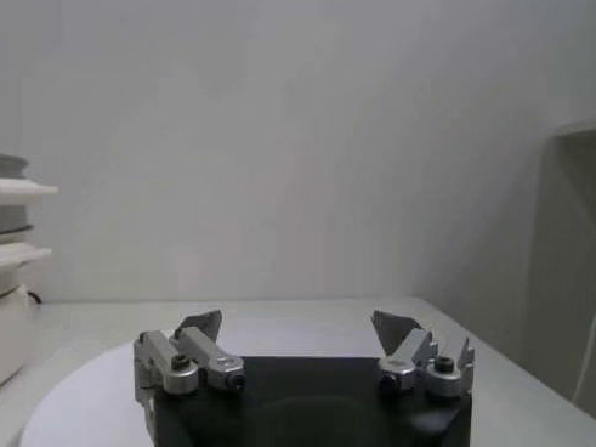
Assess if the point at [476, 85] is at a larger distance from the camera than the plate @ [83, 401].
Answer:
Yes
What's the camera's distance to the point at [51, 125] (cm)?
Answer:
Close to 63.8 centimetres.
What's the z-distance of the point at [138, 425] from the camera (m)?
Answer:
Looks like 0.290 metres.
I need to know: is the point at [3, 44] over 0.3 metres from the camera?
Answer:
Yes
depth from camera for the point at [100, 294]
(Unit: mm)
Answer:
The camera is 666 millimetres from the point at [100, 294].
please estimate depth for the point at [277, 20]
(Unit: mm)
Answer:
648 millimetres, roughly.
